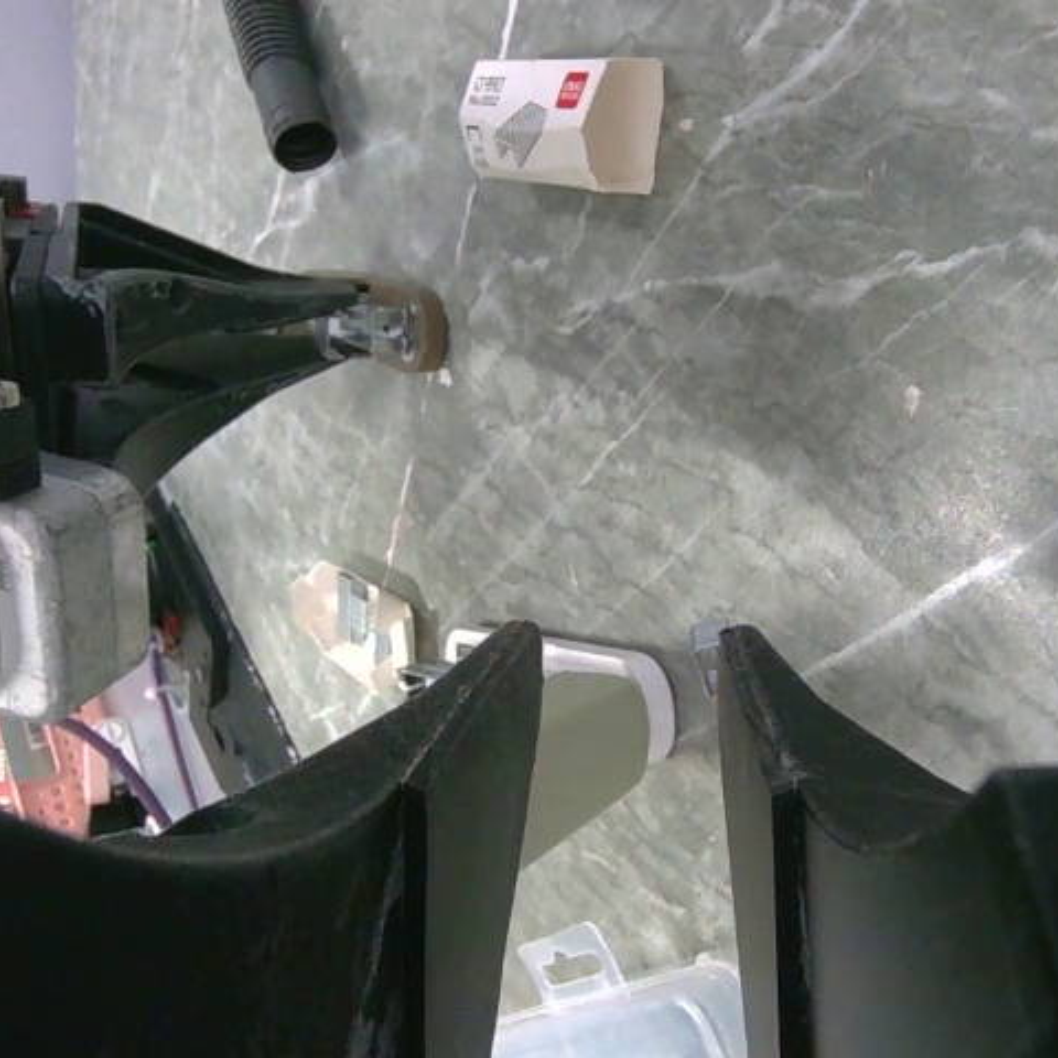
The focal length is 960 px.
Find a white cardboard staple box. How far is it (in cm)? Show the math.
Location: (560, 115)
Edge pixels: (555, 183), (565, 60)
Apparent size = √((565 - 555)² + (183 - 60)²) = 123 px
True size ≈ 2.6 cm
Distance from the camera = focal length × true size / apparent size = 960 × 2.6 / 123 = 20.3 cm
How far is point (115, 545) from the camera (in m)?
0.168
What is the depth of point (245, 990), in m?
0.052
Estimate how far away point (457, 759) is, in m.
0.091
